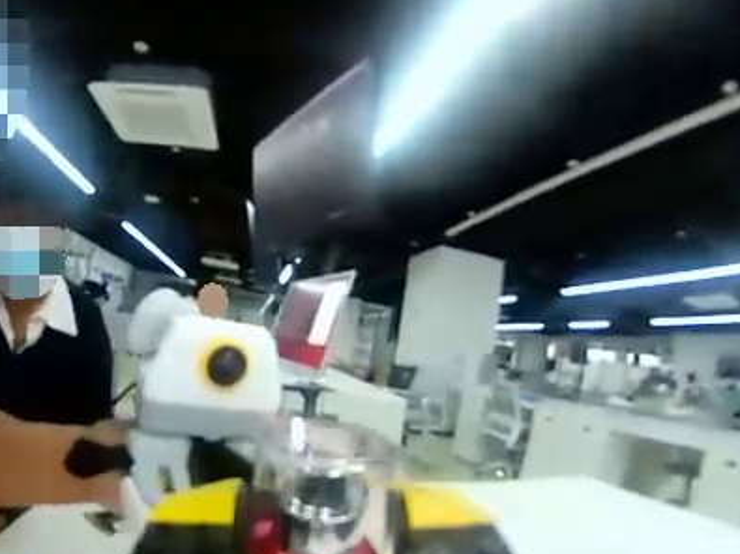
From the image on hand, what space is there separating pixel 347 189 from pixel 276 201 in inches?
14.16

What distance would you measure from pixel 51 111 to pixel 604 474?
5.40 m

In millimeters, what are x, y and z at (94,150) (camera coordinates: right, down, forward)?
(-2928, -1489, 3373)

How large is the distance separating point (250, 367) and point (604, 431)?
272.0cm

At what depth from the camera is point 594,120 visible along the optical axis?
2340 millimetres

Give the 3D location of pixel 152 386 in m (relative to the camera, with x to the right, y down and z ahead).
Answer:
(-0.106, 0.052, 0.166)

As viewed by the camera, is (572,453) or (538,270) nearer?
(572,453)

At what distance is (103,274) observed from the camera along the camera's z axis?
5325 mm

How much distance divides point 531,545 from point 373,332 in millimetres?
5256

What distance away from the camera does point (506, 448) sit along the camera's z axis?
125.74 inches

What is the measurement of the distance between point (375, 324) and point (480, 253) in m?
1.88

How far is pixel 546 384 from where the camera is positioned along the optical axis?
530.1 cm

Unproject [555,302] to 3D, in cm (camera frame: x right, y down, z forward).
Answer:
(294.6, 33.3, 573.6)

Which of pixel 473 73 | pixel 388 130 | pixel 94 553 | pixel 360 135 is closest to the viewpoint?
pixel 94 553

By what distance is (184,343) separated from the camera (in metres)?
0.18

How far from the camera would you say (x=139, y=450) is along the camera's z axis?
150mm

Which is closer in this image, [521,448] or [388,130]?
[388,130]

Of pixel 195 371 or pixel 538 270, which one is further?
pixel 538 270

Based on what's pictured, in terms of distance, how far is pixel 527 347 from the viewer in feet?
19.17

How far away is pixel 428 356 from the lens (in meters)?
4.98

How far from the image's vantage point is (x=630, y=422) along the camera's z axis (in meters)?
2.47

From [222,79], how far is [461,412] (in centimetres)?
380.3

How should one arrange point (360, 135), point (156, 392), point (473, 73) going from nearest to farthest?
point (156, 392), point (360, 135), point (473, 73)
